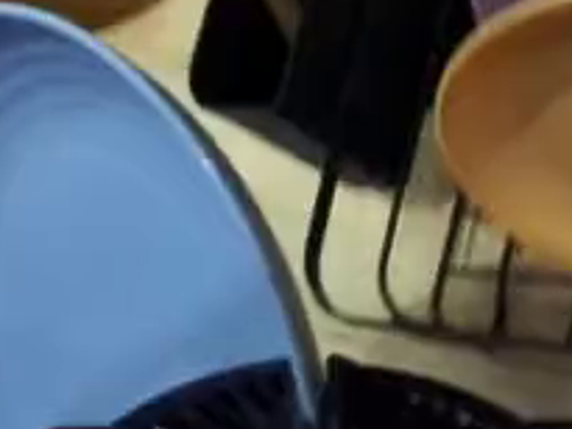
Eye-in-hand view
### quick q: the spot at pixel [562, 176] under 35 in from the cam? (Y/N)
Y

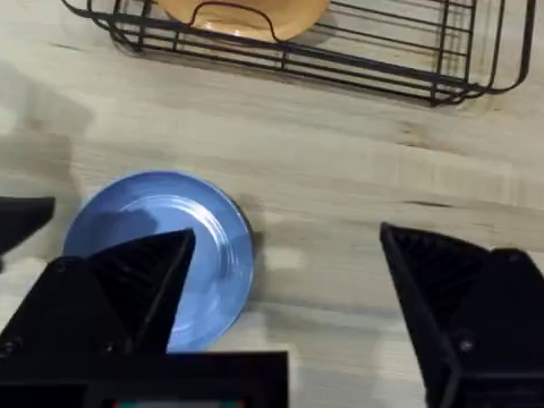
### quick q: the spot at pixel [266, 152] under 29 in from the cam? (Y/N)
Y

